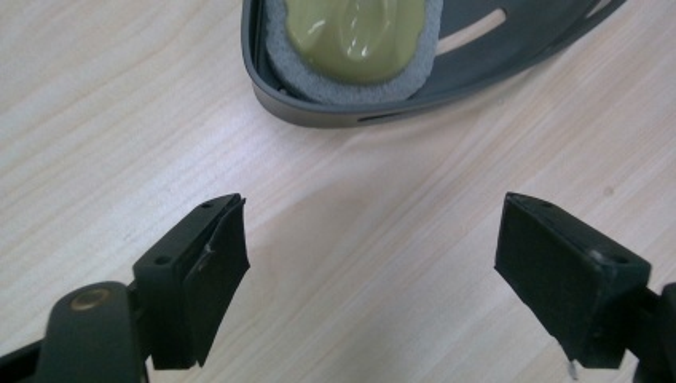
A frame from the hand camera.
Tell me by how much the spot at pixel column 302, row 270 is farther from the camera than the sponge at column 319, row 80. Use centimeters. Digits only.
2.7

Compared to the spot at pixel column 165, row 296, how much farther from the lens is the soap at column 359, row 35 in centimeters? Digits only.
7.1

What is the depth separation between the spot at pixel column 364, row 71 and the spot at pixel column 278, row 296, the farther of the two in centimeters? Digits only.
3.4

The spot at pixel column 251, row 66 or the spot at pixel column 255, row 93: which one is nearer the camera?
spot at pixel column 251, row 66

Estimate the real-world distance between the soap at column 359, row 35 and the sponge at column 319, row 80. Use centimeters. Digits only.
2.5

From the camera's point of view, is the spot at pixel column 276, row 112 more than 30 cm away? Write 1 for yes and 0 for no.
0

